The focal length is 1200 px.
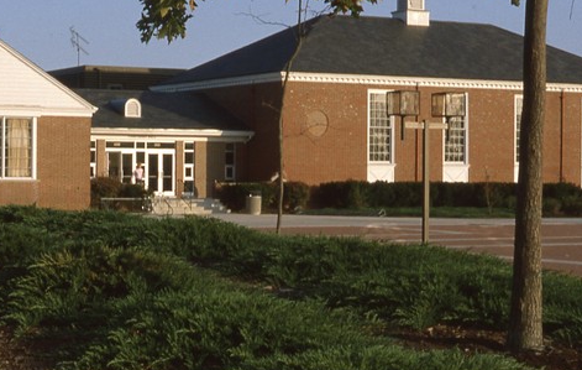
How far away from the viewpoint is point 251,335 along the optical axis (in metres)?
7.98

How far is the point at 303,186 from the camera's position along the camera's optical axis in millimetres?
44765

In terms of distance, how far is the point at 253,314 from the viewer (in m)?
8.33

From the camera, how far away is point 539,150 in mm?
8605

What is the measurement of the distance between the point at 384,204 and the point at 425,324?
121ft

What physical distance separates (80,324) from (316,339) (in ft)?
6.60

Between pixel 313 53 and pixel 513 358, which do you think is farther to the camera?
pixel 313 53

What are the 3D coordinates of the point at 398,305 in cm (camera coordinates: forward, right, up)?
(994, 88, -98)

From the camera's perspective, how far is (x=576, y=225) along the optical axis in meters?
36.2

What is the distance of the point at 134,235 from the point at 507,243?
15.0m

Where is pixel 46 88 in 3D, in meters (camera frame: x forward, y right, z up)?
(39.70, -8.15, 3.21)

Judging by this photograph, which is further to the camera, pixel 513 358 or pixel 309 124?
pixel 309 124

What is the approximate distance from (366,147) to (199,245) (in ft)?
114

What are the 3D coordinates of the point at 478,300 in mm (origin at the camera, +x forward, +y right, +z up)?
(9888, 1521, -932)

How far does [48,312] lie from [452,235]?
21242 millimetres

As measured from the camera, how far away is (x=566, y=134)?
2064 inches

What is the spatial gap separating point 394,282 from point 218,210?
33.1 m

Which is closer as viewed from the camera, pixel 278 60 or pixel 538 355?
pixel 538 355

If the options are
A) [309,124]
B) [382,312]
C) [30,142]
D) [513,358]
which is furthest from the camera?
[309,124]

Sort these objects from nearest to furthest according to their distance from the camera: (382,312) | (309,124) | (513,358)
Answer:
(513,358), (382,312), (309,124)

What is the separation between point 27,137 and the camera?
39.2 meters

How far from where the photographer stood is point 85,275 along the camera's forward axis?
991 centimetres

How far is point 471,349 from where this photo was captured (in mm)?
8759
